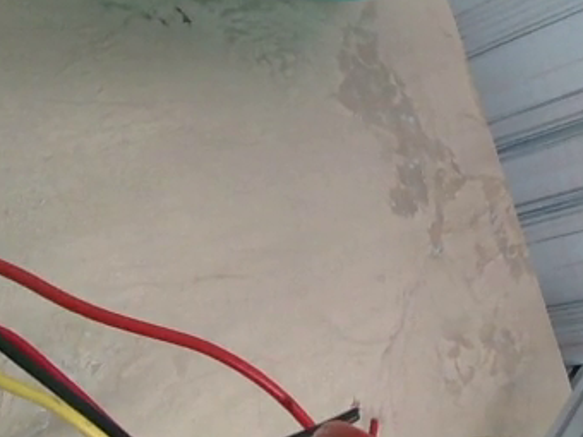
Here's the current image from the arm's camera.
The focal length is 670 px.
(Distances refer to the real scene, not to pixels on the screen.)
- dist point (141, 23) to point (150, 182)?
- ~8.3 centimeters
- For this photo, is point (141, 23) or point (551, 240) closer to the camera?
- Going with point (141, 23).
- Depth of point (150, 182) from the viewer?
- Depth: 31.7 centimeters.
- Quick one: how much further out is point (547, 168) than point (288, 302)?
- Approximately 31.3 centimeters.
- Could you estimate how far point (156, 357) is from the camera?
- Maybe 29.6 centimeters.
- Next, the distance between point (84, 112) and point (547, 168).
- Roughly 52.4 centimeters.
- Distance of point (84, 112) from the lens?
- Roughly 30.0 centimeters.
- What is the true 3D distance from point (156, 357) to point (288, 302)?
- 9.4 centimeters
